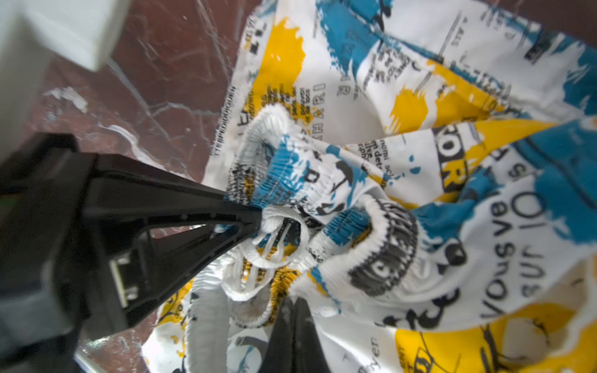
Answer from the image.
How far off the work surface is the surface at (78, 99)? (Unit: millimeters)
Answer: It's 0 mm up.
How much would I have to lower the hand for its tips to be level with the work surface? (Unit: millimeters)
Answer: The tips are 75 mm up.
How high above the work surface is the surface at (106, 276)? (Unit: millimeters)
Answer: It's 103 mm up.
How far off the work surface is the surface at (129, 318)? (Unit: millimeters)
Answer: Its height is 92 mm.
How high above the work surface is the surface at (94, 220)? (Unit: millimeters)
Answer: It's 109 mm up.
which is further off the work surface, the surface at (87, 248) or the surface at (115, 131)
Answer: The surface at (87, 248) is higher.
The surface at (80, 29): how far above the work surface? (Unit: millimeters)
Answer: It's 118 mm up.
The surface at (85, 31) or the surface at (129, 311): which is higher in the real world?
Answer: It's the surface at (85, 31).
